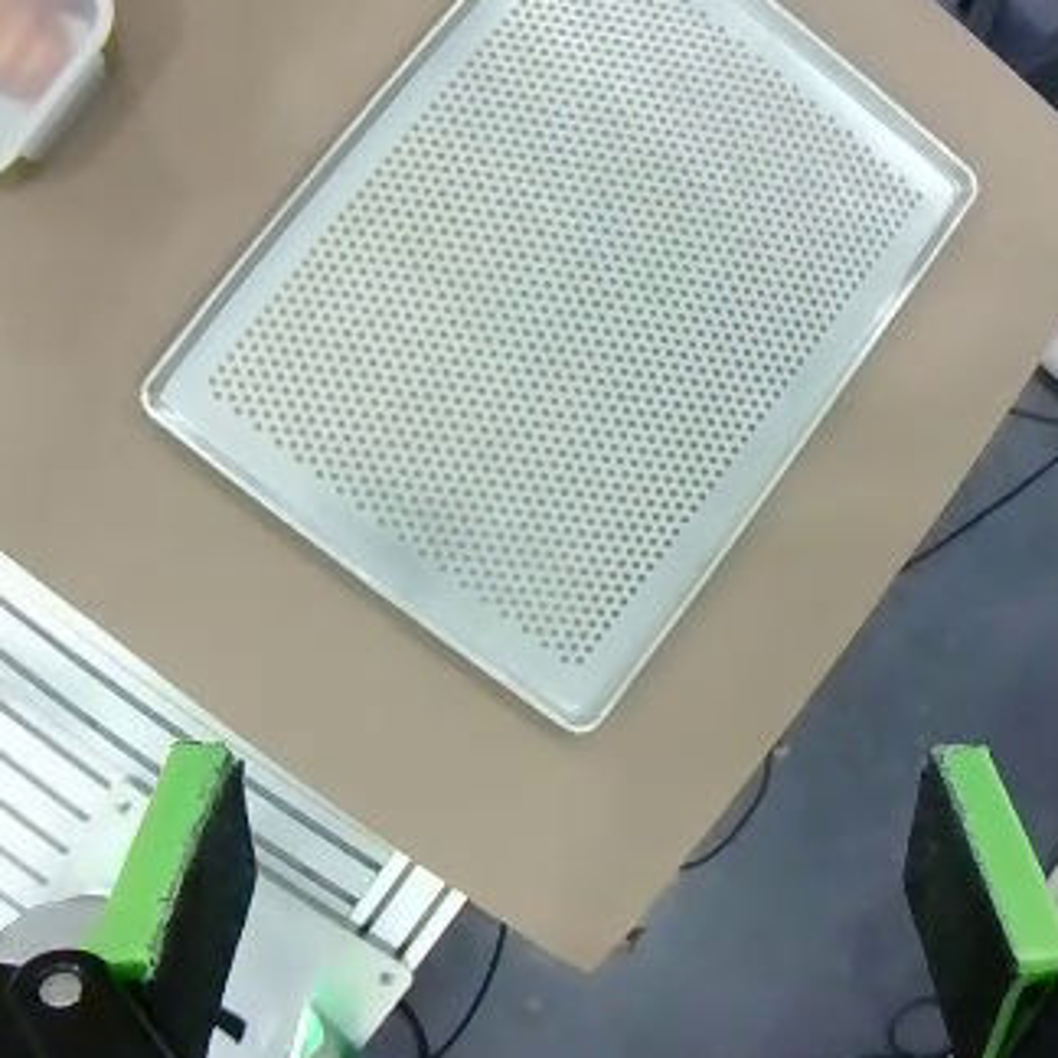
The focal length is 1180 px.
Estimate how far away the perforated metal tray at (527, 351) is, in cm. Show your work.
Actual size ≈ 30.7 cm
Edges: (355, 126), (788, 463)
Size in pixels = √((788 − 355)² + (463 − 126)²) = 549 px
Distance from the camera = focal length × actual size ÷ size in pixels = 1180 × 30.7 ÷ 549 = 66.0 cm
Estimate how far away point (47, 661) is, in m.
0.72
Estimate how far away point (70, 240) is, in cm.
60.6
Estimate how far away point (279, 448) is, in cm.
62.1
